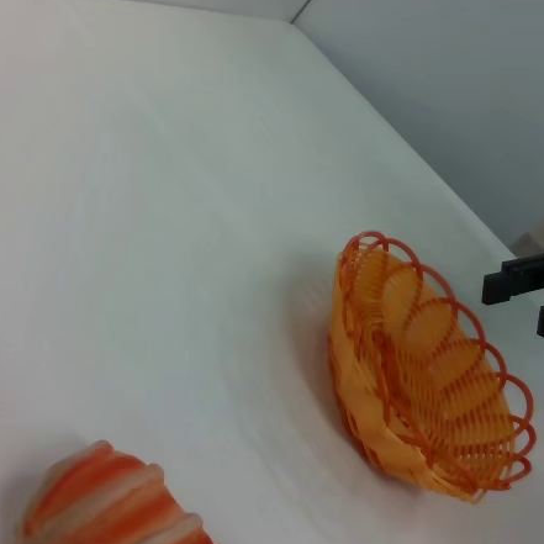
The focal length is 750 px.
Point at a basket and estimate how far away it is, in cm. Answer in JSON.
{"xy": [428, 371], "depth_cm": 45.6}
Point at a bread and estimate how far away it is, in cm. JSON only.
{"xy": [120, 527], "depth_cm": 22.4}
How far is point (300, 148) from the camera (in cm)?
61.3
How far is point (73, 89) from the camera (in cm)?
44.6
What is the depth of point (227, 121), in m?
0.557
